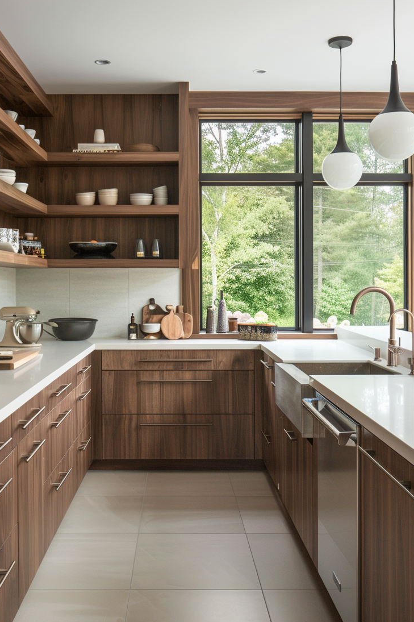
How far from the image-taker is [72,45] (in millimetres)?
3186

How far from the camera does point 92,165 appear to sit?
4084mm

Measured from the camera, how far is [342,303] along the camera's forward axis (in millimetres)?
4358

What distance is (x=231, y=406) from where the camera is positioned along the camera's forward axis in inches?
147

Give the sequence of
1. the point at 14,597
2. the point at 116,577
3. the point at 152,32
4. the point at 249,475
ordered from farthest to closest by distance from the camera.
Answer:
the point at 249,475
the point at 152,32
the point at 116,577
the point at 14,597

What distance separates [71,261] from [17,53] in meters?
1.41

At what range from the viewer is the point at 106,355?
371cm

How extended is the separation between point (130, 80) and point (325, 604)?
337cm

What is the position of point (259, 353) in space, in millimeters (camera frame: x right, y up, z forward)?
(360, -288, 3726)

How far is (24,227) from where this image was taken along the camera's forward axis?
4129mm

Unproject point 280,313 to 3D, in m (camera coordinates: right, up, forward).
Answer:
(0.59, -0.02, 4.35)

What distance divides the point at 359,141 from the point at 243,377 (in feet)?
6.95

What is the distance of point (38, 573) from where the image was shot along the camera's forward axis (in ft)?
8.01

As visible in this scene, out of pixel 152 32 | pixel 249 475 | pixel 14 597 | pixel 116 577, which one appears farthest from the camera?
pixel 249 475

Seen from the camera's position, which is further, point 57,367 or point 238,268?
point 238,268

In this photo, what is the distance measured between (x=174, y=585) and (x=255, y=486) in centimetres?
123

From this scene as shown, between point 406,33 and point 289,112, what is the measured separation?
121cm

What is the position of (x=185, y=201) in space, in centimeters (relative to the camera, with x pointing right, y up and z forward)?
(-16, 81, 399)

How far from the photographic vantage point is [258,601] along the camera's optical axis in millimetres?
2245

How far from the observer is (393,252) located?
4.34 m

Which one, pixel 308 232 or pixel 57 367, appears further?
pixel 308 232

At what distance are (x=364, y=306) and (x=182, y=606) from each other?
284 centimetres
